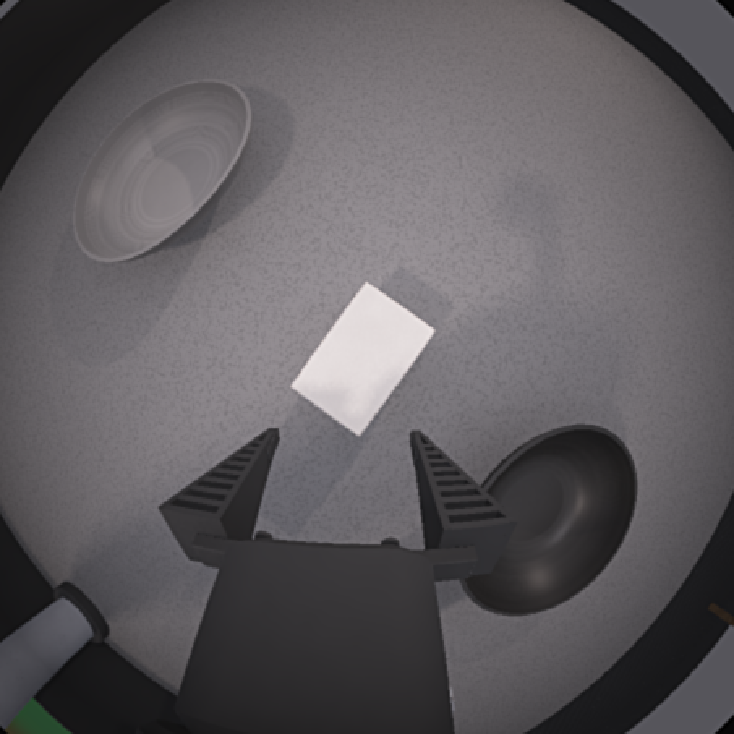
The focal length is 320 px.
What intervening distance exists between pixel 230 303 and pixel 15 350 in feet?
1.034

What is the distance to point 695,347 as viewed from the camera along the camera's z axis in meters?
0.192

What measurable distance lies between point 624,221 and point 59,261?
1.784 ft

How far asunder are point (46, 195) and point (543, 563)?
641mm

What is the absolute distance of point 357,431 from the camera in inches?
5.96

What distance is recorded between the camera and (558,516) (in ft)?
0.622

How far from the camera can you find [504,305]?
0.196 m

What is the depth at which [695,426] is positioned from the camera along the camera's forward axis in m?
0.191

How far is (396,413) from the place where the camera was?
19.6cm

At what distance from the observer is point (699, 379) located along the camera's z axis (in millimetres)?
192

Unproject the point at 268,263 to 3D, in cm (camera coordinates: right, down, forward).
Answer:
(-6.6, -7.0, 19.8)

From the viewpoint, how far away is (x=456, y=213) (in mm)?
197

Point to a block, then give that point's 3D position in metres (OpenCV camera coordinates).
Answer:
(362, 358), at (-0.002, -0.004, 0.152)

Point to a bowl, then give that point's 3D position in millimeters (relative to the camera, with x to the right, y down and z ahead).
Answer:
(558,519), at (144, 114, 189)

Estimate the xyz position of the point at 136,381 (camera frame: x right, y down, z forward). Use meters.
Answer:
(-0.176, 0.011, 0.199)

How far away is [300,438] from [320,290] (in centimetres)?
9.5
